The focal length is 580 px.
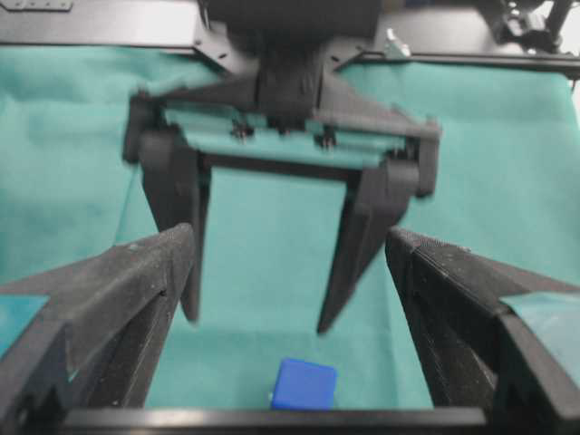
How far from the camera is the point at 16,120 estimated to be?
59.7cm

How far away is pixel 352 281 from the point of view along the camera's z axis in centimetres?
24.3

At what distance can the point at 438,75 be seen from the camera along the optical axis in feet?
2.13

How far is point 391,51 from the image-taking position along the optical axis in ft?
2.14

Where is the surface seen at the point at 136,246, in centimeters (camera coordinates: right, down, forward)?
(-3.4, 0.8, 13.5)

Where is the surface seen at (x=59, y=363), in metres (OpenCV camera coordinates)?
(-0.034, 0.023, 0.089)

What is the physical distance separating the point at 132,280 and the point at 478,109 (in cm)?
57.9

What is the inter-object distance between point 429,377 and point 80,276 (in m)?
0.08

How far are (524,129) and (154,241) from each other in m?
0.56

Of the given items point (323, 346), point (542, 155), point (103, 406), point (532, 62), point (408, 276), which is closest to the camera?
point (103, 406)

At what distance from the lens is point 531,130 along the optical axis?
2.003 feet

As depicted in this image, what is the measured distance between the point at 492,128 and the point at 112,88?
0.41 m

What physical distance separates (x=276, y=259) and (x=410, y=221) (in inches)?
5.15

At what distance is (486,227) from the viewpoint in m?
0.53

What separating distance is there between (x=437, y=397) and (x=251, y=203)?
16.54 inches

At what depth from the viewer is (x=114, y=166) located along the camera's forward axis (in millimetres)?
563

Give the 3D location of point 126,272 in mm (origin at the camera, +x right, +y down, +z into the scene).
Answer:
(-31, 12, 116)

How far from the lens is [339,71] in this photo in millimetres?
646

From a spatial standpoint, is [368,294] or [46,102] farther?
[46,102]

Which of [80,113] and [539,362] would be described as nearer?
[539,362]

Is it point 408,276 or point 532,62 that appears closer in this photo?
point 408,276

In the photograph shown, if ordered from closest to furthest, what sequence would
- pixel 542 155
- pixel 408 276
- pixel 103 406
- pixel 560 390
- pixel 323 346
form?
pixel 560 390 < pixel 103 406 < pixel 408 276 < pixel 323 346 < pixel 542 155

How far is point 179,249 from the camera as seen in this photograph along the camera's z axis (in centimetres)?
15.0
